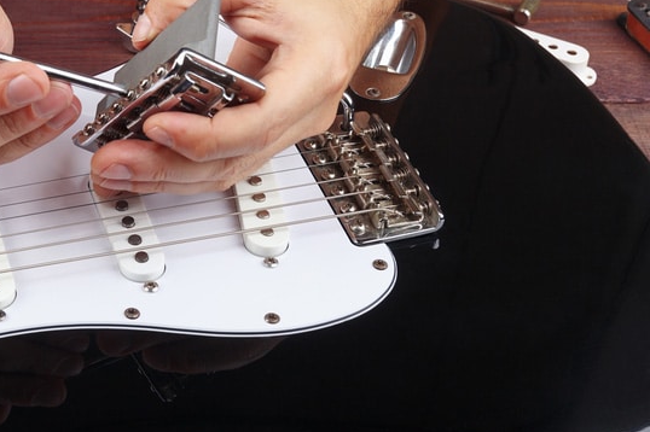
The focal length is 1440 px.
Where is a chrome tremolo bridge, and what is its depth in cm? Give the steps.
Location: (370, 181)
Endpoints: (326, 130), (417, 235)
Span in pixels = sqrt((417 - 326)**2 + (235 - 130)**2) = 139 px
Actual span ~ 5.9 cm
Distance from the camera = focal length * actual span / span in pixels = 1440 * 5.9 / 139 = 61.1 cm
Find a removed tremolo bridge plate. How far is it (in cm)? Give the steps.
Location: (169, 94)
Endpoints: (73, 138), (244, 75)
Span in pixels = sqrt((244 - 73)**2 + (138 - 75)**2) = 182 px
Actual span ~ 6.6 cm
Distance from the camera = focal length * actual span / span in pixels = 1440 * 6.6 / 182 = 52.2 cm
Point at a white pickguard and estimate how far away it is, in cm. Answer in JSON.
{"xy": [94, 278], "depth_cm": 56.7}
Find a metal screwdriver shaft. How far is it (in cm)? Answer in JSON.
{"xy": [5, 58], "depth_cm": 51.1}
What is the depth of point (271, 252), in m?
0.580
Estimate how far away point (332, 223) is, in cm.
59.7
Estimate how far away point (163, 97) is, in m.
0.523
